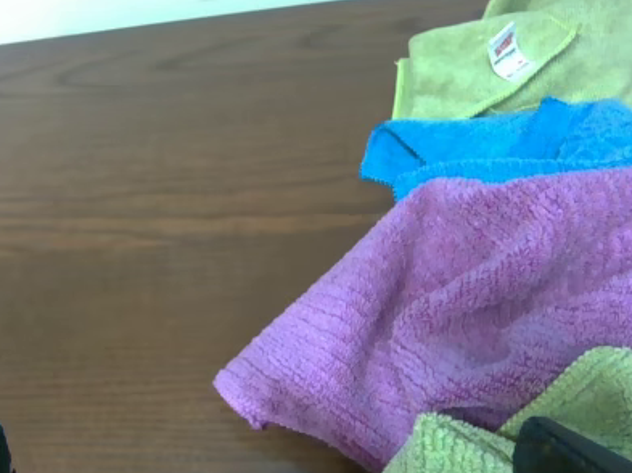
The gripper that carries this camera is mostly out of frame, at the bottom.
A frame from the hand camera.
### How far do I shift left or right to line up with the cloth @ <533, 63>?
right by 180 mm

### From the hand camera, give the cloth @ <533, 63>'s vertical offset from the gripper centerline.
up by 53 mm

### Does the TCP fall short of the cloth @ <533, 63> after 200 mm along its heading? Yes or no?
yes

